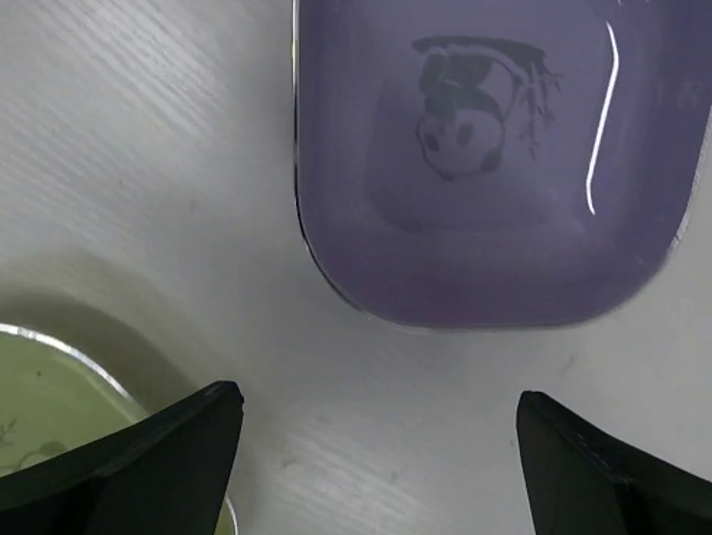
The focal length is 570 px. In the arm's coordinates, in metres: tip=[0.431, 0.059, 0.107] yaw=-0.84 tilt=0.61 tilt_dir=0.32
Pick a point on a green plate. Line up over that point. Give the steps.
Green plate: at (9, 402)
Spot straight below the gripper: (328, 310)
Offset right in the picture ≈ -0.120 m
Offset up in the picture ≈ -0.028 m
Picture right, in the arm's axes = (cos(yaw), sin(yaw)) = (cos(-0.84), sin(-0.84)) = (0.667, -0.745)
Picture up, in the arm's axes = (-sin(yaw), cos(yaw)) = (0.745, 0.667)
Move = offset right × picture right + offset up × picture up = -0.120 × (0.667, -0.745) + (-0.028) × (0.745, 0.667) = (-0.101, 0.071) m
New position = tip + move = (0.431, 0.059) + (-0.101, 0.071) = (0.330, 0.130) m
Distance to move = √((-0.101)² + 0.071²) = 0.123 m
Lined up to begin with (within 0.02 m)? 0.123 ≥ 0.02, so no
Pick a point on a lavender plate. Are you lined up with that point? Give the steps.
Lavender plate: at (507, 142)
Spot straight below the gripper: (328, 310)
Offset right in the picture ≈ 0.070 m
Offset up in the picture ≈ 0.063 m
Picture right, in the arm's axes = (cos(yaw), sin(yaw)) = (cos(-0.84), sin(-0.84)) = (0.667, -0.745)
Picture up, in the arm's axes = (-sin(yaw), cos(yaw)) = (0.745, 0.667)
Move = offset right × picture right + offset up × picture up = 0.070 × (0.667, -0.745) + 0.063 × (0.745, 0.667) = (0.094, -0.010) m
New position = tip + move = (0.431, 0.059) + (0.094, -0.010) = (0.525, 0.049) m
Distance to move = √(0.094² + (-0.010)²) = 0.095 m
Lined up (within 0.02 m)? 0.095 ≥ 0.02, so no
